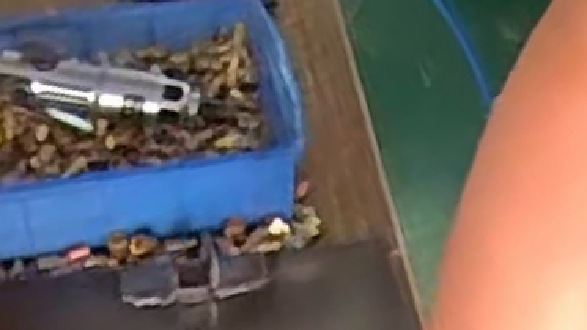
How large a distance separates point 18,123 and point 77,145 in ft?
0.159

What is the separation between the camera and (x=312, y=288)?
2.695 ft

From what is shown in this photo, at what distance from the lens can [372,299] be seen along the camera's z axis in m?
0.827

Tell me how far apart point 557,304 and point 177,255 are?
43.9cm

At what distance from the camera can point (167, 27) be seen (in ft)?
3.127

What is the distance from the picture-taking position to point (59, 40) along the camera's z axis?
0.932 metres

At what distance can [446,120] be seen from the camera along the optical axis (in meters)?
2.252

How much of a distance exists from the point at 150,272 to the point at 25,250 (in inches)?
3.60

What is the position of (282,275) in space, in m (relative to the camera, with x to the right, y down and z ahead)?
(-0.008, 0.077, 0.819)

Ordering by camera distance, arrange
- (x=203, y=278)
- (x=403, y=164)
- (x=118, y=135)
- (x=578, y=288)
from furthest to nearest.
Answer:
(x=403, y=164)
(x=118, y=135)
(x=203, y=278)
(x=578, y=288)

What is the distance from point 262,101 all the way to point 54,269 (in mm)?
209

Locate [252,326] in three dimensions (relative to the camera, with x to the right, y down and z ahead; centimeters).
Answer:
(-2.8, 10.9, 79.6)

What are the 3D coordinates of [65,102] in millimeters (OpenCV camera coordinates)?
(-174, -47, 885)

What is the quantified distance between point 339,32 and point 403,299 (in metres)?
0.370

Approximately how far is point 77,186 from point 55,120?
0.320 feet

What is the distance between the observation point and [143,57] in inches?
37.60

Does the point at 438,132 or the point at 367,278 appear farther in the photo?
the point at 438,132

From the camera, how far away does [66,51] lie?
36.93 inches

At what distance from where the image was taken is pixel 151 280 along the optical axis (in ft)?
2.708

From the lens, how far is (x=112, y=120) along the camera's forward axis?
0.891 m

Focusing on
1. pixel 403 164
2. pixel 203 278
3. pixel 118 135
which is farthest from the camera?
pixel 403 164

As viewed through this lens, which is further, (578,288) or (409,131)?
(409,131)

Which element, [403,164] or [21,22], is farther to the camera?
[403,164]
